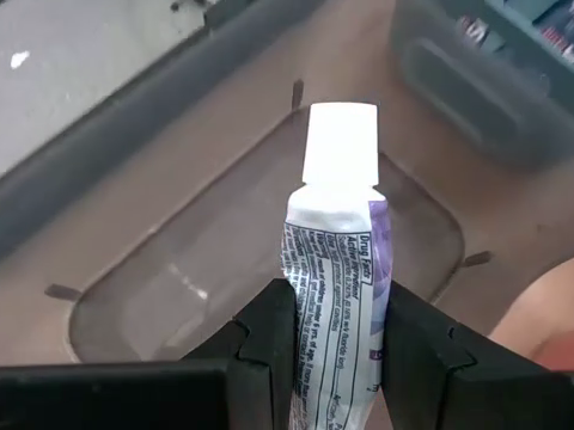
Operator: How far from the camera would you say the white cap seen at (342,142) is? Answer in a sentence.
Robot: From the viewpoint of this photo, the white cap seen at (342,142) is 9.1 centimeters away.
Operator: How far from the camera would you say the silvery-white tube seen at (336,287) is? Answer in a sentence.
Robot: From the viewpoint of this photo, the silvery-white tube seen at (336,287) is 8.4 centimeters away.
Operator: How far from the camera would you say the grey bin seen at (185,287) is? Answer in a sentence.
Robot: From the viewpoint of this photo, the grey bin seen at (185,287) is 18.4 centimeters away.
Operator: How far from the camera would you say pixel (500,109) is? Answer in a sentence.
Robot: From the viewpoint of this photo, pixel (500,109) is 16.1 centimeters away.
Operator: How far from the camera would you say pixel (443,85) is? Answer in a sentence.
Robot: From the viewpoint of this photo, pixel (443,85) is 18.2 centimeters away.
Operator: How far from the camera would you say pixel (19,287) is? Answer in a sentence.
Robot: From the viewpoint of this photo, pixel (19,287) is 17.8 centimeters away.
